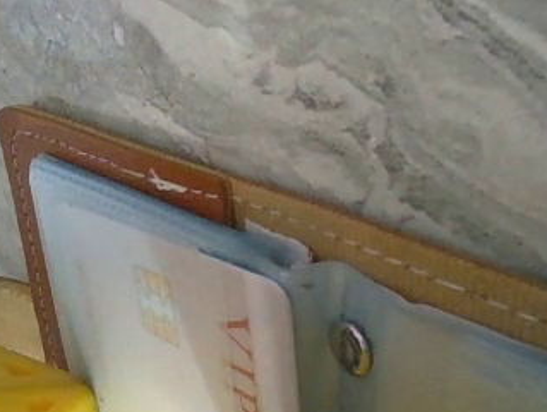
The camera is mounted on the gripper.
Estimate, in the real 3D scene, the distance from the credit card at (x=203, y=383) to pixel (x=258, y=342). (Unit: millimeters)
Best guess: 18 mm.

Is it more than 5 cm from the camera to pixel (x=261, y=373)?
yes

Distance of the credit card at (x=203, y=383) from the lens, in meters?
The credit card at (x=203, y=383) sits about 0.099 m away.

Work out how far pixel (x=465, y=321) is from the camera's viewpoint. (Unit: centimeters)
6.9 cm or so.

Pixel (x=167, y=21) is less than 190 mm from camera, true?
yes

